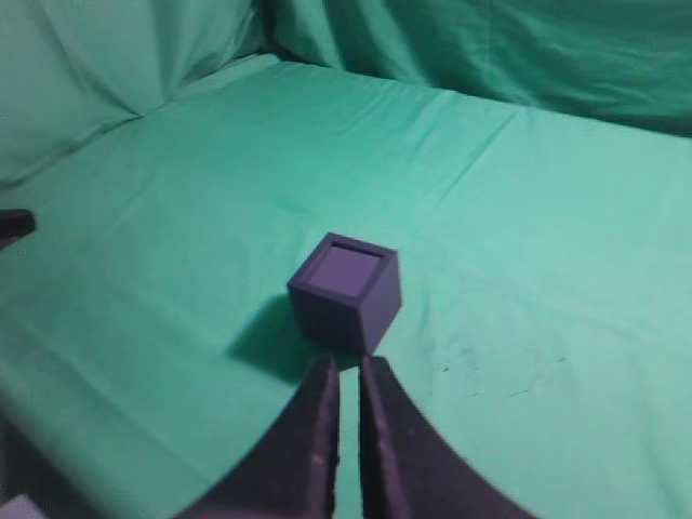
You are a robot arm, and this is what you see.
Depth-wise, which is further back, pixel [674, 54] or pixel [51, 103]? Reply in plain English.
Answer: Pixel [51, 103] sits farther back.
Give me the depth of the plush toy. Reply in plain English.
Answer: This image doesn't seem to have a plush toy in it.
Under 34 in from the camera, the cube groove? Return a boolean.
Answer: True
Determine the distance from pixel [178, 36] to pixel [21, 311]. Reply in plain English.
Answer: About 21.0 in apart.
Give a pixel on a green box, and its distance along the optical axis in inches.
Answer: I don't see any green box in this image.
